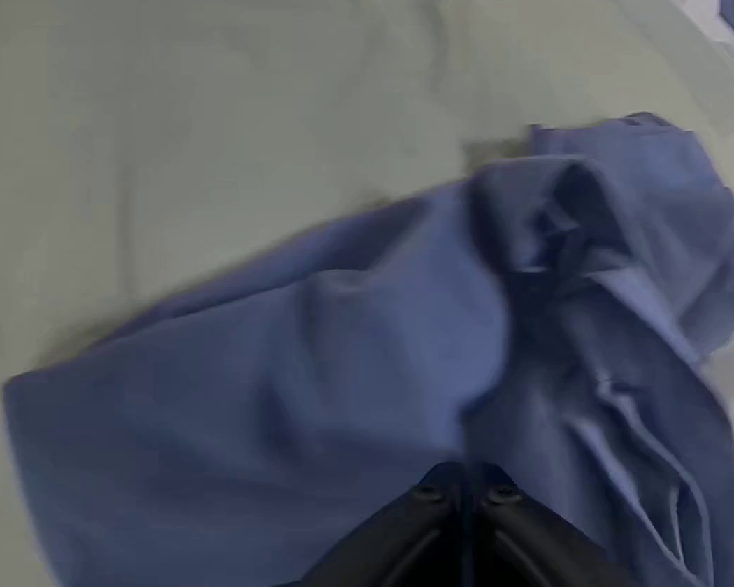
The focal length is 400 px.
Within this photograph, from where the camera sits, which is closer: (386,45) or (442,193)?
(442,193)

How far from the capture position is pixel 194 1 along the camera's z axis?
20.1cm

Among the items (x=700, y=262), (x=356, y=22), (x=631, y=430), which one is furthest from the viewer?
(x=356, y=22)

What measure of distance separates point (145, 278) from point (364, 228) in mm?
90

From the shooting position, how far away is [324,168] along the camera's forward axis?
0.175m

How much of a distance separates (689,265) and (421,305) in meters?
0.142

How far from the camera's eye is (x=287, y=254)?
6.03 inches

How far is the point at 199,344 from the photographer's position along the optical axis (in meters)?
0.126

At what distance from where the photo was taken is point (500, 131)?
8.06 inches

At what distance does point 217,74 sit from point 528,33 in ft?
0.758

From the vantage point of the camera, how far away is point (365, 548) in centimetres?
7.0

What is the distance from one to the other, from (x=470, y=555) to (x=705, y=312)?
172 mm

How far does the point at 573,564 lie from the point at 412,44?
0.858ft

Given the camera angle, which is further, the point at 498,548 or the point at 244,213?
the point at 244,213

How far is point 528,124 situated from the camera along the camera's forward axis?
0.696 feet

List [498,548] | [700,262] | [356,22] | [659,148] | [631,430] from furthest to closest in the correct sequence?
[356,22]
[659,148]
[700,262]
[631,430]
[498,548]

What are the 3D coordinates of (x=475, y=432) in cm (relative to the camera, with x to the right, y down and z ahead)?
(3.6, 4.8, 12.7)

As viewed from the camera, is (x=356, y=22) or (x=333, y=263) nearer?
(x=333, y=263)

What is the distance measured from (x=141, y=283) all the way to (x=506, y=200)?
15.1 centimetres

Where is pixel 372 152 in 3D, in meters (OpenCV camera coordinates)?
(0.000, -0.066, 0.183)

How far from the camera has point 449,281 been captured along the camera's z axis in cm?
14.1

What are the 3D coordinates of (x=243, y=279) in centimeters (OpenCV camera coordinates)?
(-4.7, -0.5, 14.7)

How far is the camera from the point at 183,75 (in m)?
0.180
